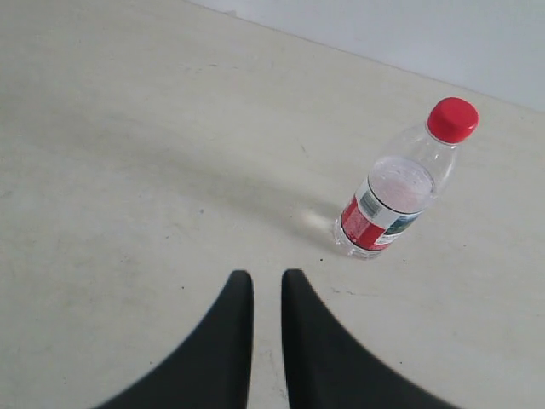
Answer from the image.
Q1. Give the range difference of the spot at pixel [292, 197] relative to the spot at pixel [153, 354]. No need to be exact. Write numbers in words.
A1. One hundred fifteen millimetres

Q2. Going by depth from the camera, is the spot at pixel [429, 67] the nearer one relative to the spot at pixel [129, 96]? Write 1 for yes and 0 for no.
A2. 0

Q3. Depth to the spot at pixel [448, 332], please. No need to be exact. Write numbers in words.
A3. Four hundred fifty-seven millimetres

